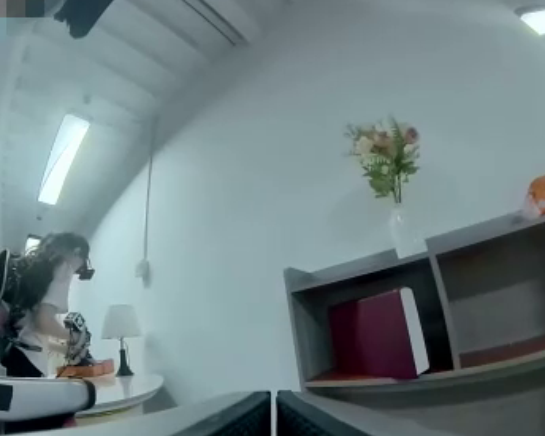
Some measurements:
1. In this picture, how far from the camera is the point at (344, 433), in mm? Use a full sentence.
Relative to the camera, the point at (344, 433) sits at a depth of 51 millimeters.
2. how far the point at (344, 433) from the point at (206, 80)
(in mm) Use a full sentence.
distance from the point at (344, 433) to the point at (206, 80) is roughly 1837 millimeters
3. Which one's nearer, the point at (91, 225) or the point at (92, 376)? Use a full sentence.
When the point at (91, 225) and the point at (92, 376) are compared by distance to the camera, the closer is the point at (92, 376).
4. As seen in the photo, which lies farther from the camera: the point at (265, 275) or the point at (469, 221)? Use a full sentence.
Given the point at (265, 275) and the point at (469, 221), the farther one from the lens is the point at (265, 275).
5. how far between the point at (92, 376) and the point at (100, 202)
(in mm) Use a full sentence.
The 3D distance between the point at (92, 376) and the point at (100, 202) comes to 2029 millimeters.
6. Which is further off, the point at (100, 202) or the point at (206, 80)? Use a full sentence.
Comparing the point at (100, 202) with the point at (206, 80), the object at greater depth is the point at (100, 202).
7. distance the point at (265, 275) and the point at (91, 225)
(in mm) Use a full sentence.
distance from the point at (265, 275) to the point at (91, 225) is roughly 2636 millimeters
